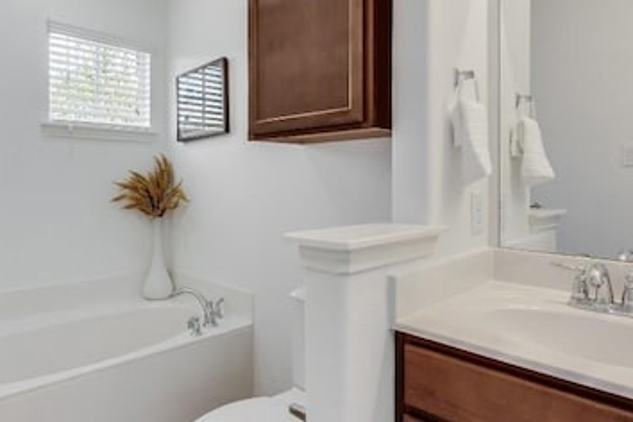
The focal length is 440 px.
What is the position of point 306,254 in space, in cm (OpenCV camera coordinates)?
(-3, 10, 106)

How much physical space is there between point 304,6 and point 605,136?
3.29 feet

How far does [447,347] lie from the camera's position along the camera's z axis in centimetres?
102

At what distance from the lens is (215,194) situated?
2.45 meters

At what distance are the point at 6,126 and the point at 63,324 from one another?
42.3 inches

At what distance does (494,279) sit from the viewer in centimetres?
147

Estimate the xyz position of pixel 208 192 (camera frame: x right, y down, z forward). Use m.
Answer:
(-0.62, -0.12, 2.50)

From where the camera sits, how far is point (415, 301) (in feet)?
3.80

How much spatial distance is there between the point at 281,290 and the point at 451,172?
1095 millimetres

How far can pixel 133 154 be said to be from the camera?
266 cm

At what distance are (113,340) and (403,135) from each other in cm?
205

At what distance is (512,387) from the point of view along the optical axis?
3.02ft

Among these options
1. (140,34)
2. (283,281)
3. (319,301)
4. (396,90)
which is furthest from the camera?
(140,34)

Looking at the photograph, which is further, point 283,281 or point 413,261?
point 283,281

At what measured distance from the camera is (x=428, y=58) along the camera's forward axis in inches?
46.7

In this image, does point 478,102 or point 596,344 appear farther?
point 478,102

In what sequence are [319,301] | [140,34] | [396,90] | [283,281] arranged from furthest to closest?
[140,34], [283,281], [396,90], [319,301]

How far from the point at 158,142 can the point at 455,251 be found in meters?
2.09

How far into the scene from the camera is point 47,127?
2.31m

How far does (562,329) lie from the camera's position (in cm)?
118

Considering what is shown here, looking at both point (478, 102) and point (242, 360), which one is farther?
point (242, 360)

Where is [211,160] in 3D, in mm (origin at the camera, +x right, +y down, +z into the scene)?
(-600, -298, 2468)

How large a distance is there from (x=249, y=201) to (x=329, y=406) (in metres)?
1.33
